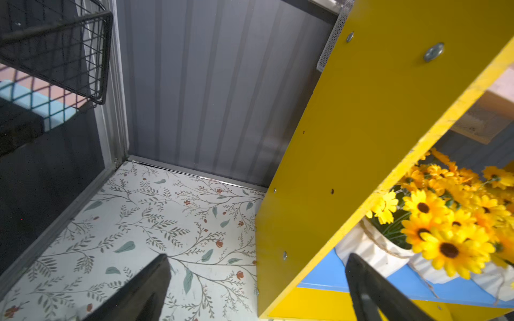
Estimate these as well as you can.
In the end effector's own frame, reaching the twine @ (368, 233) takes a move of 15.8 centimeters right, 11.4 centimeters down and 12.1 centimeters forward.
